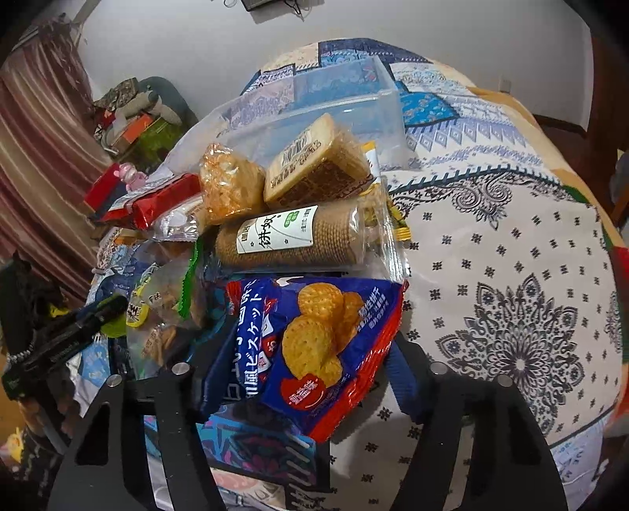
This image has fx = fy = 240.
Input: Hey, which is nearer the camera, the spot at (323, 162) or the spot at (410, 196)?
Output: The spot at (323, 162).
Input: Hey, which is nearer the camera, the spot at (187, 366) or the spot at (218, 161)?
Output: The spot at (187, 366).
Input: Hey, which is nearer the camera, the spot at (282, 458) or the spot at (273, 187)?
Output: The spot at (282, 458).
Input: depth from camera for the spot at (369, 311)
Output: Roughly 9.8 centimetres.
